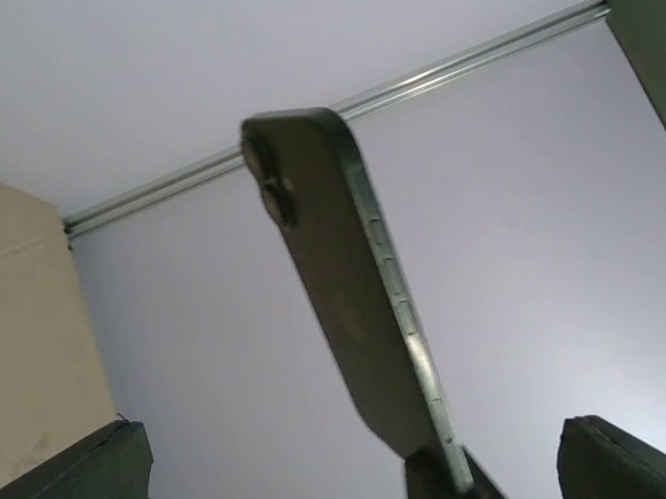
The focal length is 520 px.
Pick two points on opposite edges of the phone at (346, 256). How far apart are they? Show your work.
Actual size ≈ 12.2 cm
Endpoints: (283, 111), (431, 452)
Apparent size = √((431 − 283)² + (452 − 111)²) = 372 px
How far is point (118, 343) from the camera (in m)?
0.834
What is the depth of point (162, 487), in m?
0.786
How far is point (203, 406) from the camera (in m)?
0.807
